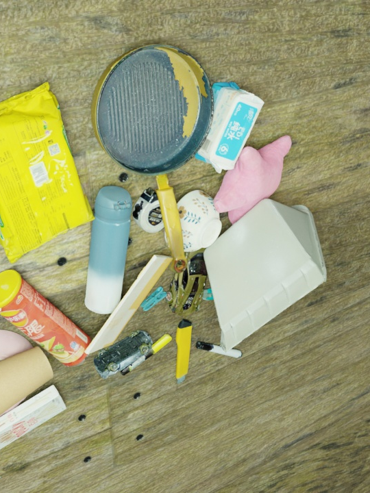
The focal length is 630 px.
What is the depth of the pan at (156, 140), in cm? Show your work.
Edges: (207, 76), (173, 270)
Real size ≈ 30.8 cm
Size in the image = √((207 − 173)² + (270 − 76)²) = 197 px
Distance = focal length × real size ÷ size in the image = 630 × 30.8 ÷ 197 = 98.5 cm
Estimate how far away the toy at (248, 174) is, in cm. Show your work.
Edges: (290, 137), (229, 222)
Real size ≈ 18.4 cm
Size in the image = √((290 − 229)² + (222 − 137)²) = 105 px
Distance = focal length × real size ÷ size in the image = 630 × 18.4 ÷ 105 = 110.4 cm
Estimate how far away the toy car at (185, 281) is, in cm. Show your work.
Edges: (199, 250), (181, 315)
Real size ≈ 12.8 cm
Size in the image = √((199 − 181)² + (315 − 250)²) = 67 px
Distance = focal length × real size ÷ size in the image = 630 × 12.8 ÷ 67 = 120.4 cm
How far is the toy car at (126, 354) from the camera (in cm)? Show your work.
Edges: (96, 369), (152, 338)
Real size ≈ 12.2 cm
Size in the image = √((152 − 96)² + (369 − 338)²) = 64 px
Distance = focal length × real size ÷ size in the image = 630 × 12.2 ÷ 64 = 120.1 cm
